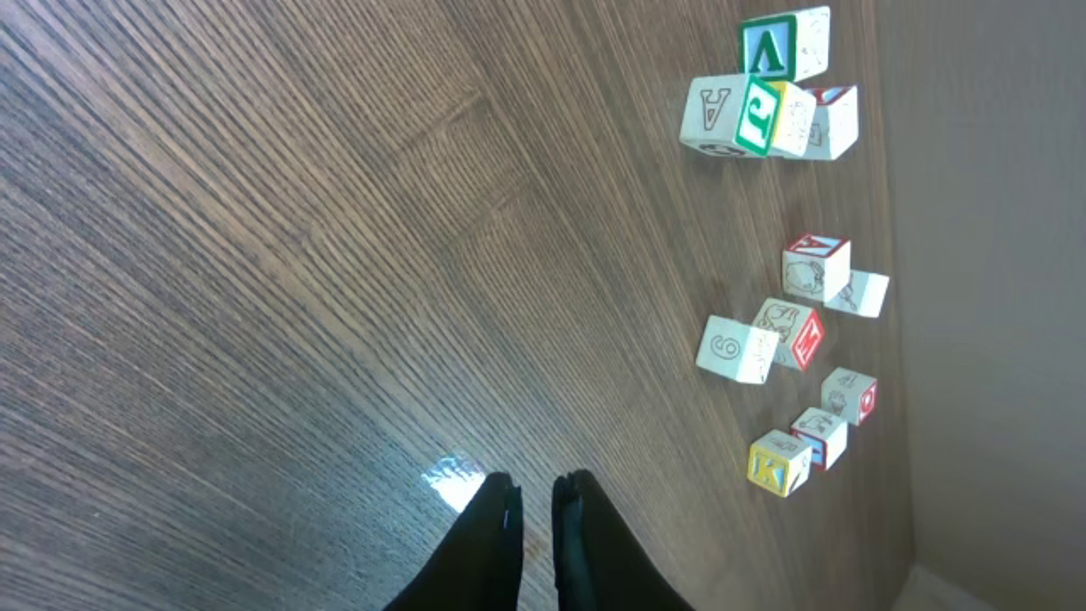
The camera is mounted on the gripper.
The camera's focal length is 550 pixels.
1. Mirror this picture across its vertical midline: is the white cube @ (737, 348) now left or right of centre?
Left
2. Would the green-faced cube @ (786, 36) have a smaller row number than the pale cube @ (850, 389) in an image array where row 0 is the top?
Yes
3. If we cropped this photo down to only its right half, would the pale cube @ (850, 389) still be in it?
Yes
